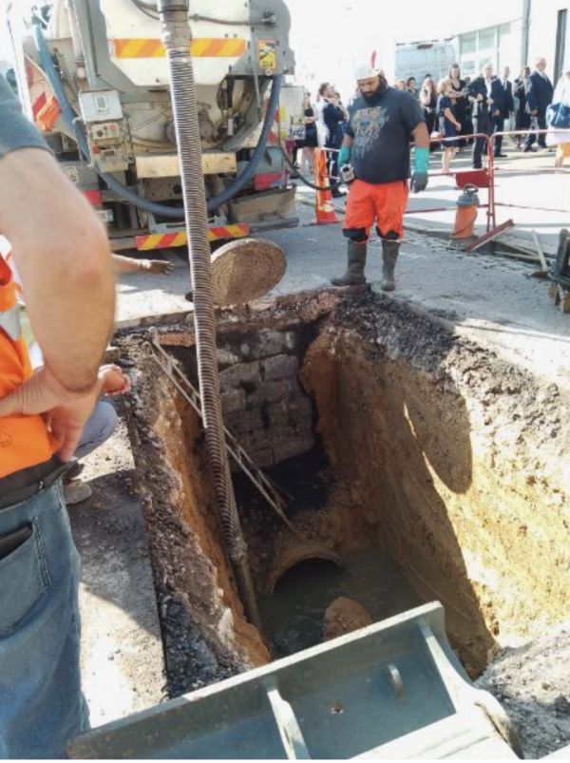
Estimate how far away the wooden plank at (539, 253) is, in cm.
625.4
